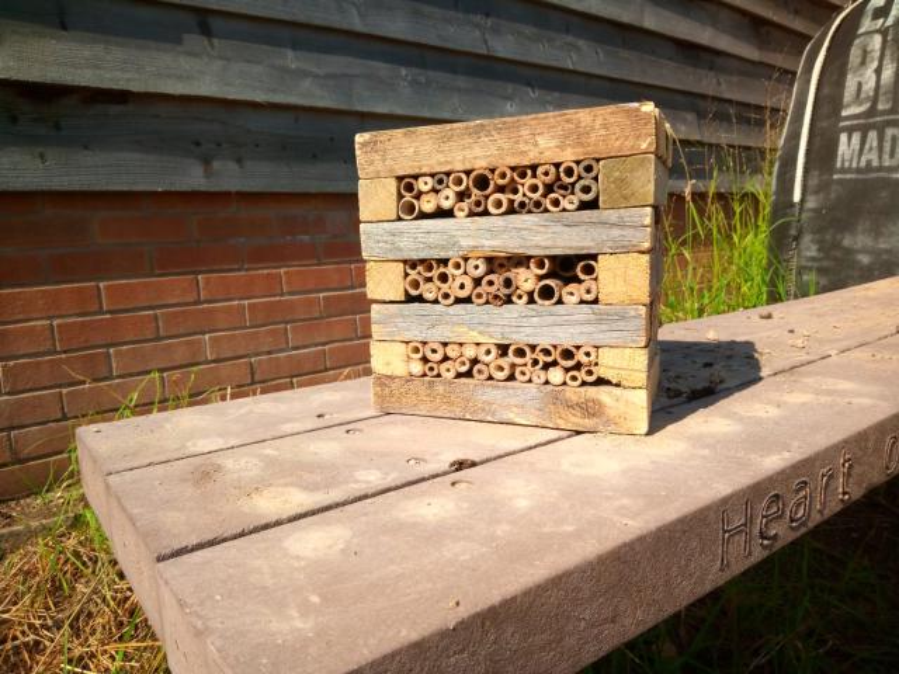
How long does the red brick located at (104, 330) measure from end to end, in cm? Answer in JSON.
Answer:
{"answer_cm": 20}
